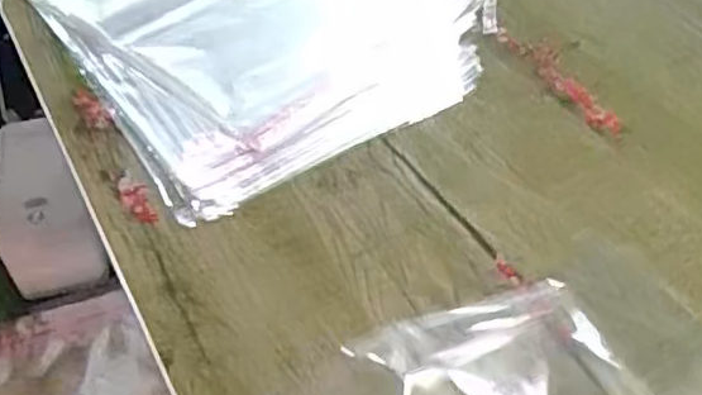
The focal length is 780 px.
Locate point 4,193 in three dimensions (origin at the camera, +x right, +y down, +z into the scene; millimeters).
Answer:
(-426, -6, 965)

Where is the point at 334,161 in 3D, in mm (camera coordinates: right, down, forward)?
(-12, -27, 574)

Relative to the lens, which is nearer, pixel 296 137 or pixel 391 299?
pixel 391 299

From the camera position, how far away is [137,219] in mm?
541

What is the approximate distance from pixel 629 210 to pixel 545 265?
2.96 inches

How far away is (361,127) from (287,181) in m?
0.078

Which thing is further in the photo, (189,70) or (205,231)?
(189,70)

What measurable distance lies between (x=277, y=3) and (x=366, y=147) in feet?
0.686

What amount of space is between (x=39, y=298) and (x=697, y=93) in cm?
80.8

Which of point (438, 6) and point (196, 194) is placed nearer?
point (196, 194)

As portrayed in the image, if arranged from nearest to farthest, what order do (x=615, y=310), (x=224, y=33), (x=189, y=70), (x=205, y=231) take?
(x=615, y=310) → (x=205, y=231) → (x=189, y=70) → (x=224, y=33)

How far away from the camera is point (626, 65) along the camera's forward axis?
2.106ft

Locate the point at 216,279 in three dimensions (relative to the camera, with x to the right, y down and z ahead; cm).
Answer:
(-8.6, 5.2, 50.7)

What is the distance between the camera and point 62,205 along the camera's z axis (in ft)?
3.095

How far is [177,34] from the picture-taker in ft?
2.284

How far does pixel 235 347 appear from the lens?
476 mm

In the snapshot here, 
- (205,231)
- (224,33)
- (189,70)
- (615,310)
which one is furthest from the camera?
(224,33)

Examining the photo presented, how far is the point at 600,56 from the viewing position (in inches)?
25.53

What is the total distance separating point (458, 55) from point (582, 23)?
0.120 metres

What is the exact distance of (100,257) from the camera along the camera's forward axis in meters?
0.978

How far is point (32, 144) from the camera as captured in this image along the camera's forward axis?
97.0 centimetres

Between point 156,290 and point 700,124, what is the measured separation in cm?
41.6

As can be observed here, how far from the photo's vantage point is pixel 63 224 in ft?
3.138
